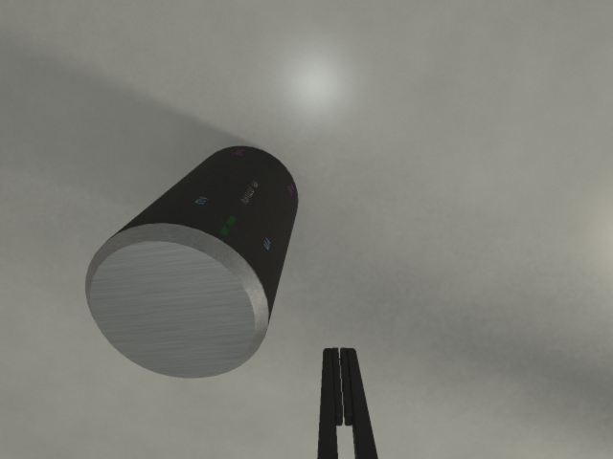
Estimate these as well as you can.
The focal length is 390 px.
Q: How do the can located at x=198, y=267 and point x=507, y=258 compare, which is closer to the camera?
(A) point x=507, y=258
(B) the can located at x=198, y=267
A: B
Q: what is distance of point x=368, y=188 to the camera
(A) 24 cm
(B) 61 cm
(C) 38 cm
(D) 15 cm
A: A
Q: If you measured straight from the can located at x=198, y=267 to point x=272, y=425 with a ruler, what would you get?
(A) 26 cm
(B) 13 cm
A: A
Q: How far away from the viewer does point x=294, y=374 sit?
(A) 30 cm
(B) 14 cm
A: A
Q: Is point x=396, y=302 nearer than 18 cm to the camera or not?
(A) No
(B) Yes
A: A
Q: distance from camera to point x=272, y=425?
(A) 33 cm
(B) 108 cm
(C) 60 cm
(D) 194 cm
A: A
